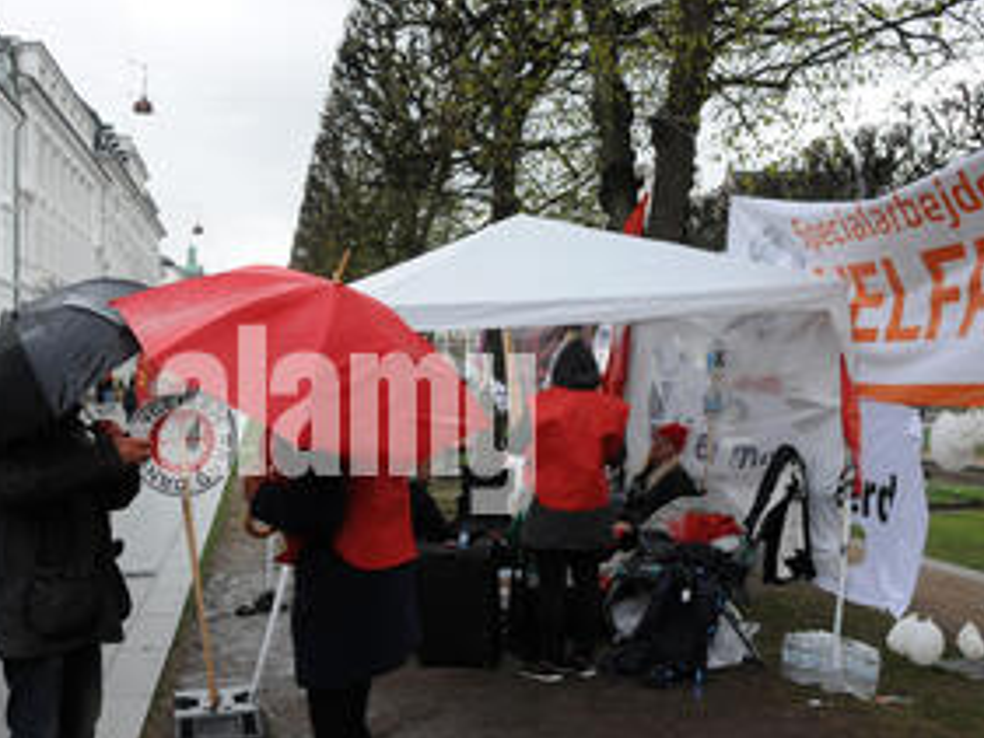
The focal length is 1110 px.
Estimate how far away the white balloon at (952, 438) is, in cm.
444.9
